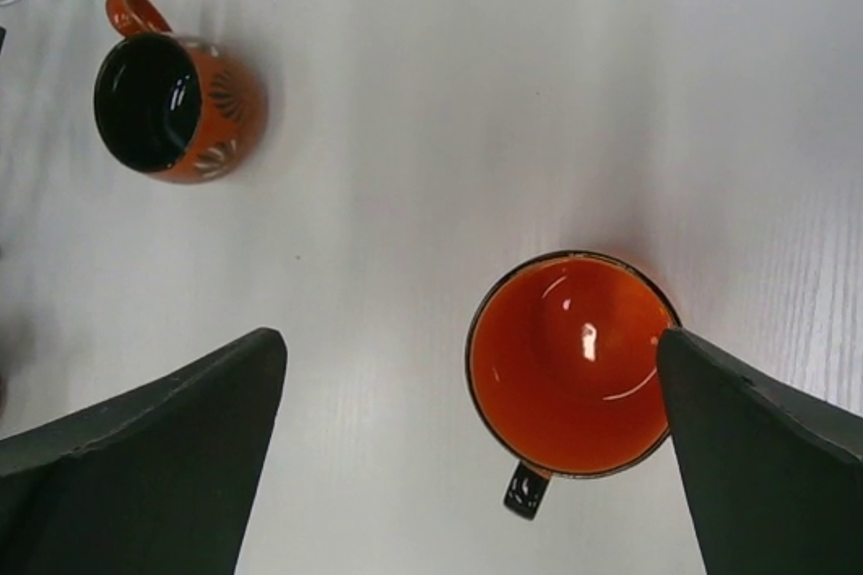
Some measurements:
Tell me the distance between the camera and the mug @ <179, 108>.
37.3 centimeters
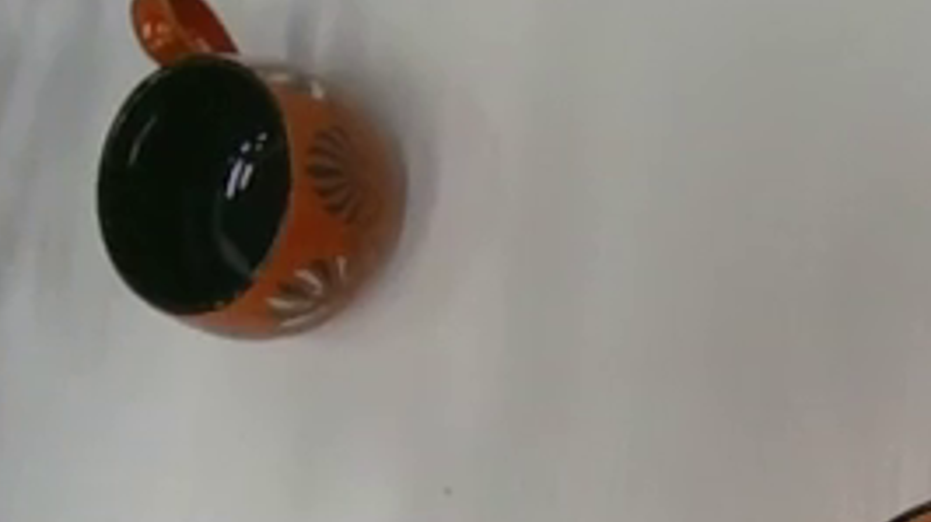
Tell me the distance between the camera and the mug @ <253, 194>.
42.6 centimeters
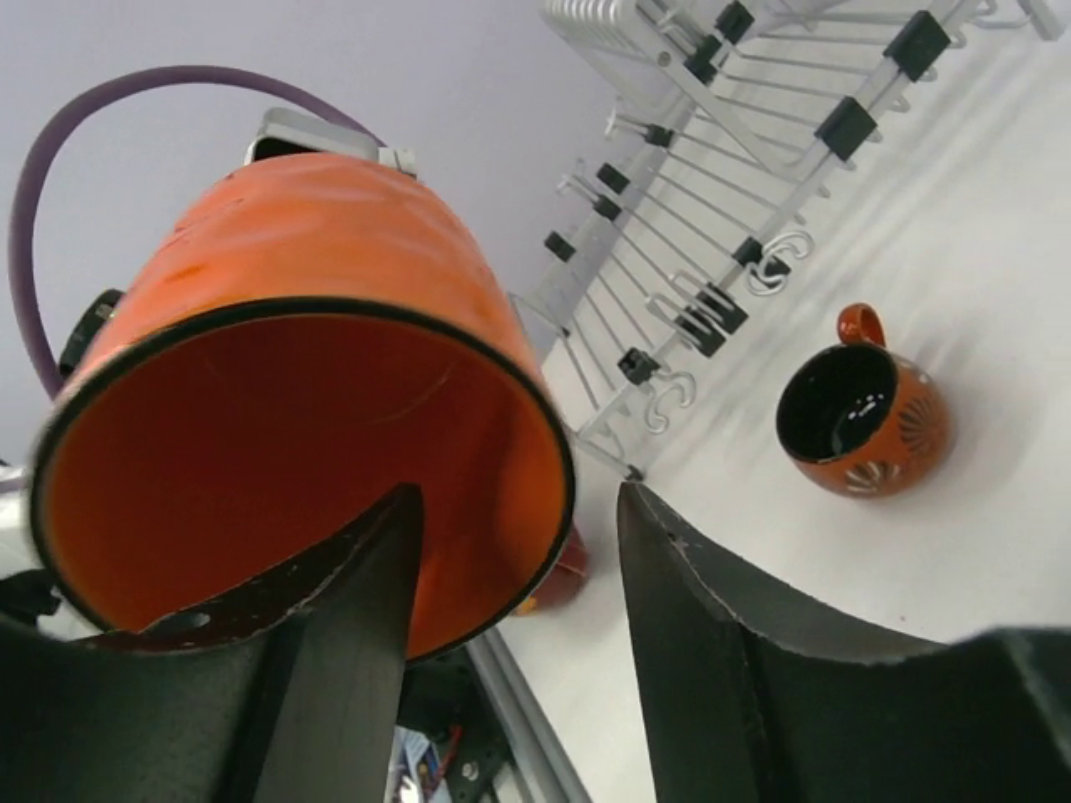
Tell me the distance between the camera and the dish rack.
66.3 centimeters
